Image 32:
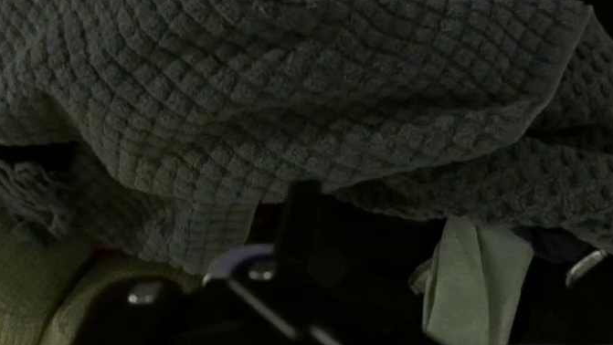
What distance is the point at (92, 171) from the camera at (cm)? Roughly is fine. about 59 centimeters
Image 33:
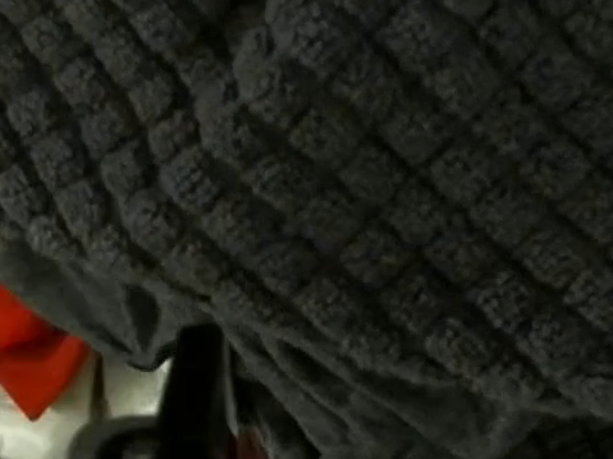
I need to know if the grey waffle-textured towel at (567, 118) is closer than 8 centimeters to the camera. no
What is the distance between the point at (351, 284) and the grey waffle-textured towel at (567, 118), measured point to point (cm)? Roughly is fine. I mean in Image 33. about 6 centimeters
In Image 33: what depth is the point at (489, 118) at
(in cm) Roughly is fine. about 18 centimeters
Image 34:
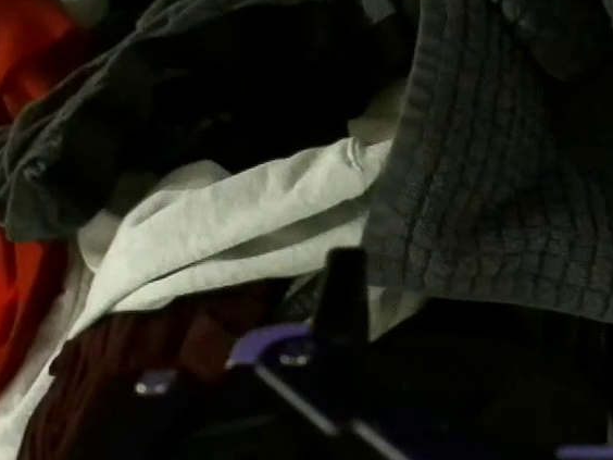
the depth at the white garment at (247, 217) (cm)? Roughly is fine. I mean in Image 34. about 42 centimeters
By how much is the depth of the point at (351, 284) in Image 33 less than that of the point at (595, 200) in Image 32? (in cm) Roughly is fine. 17 centimeters
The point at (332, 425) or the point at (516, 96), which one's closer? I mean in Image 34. the point at (332, 425)
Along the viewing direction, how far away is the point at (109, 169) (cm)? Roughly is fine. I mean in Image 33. about 21 centimeters
